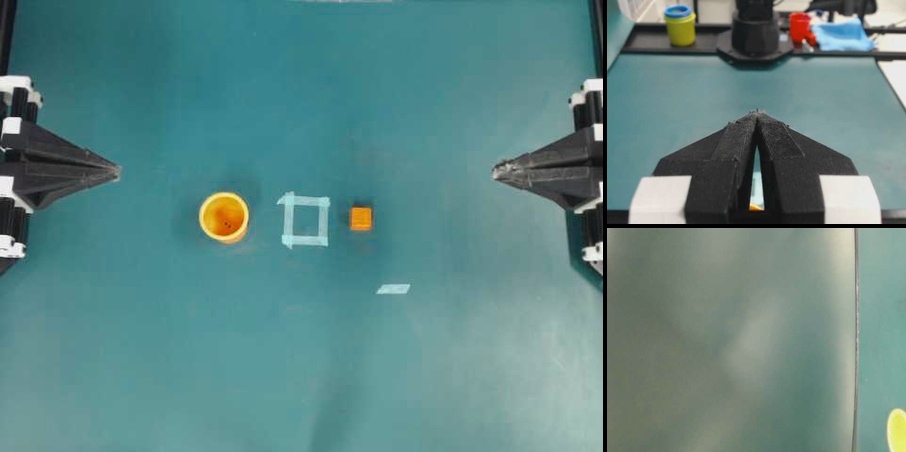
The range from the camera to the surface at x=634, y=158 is 343 mm.
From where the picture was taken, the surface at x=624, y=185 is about 314 mm away.
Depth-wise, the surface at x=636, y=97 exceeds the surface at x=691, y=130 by 57 mm.
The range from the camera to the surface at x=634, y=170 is 329 mm.
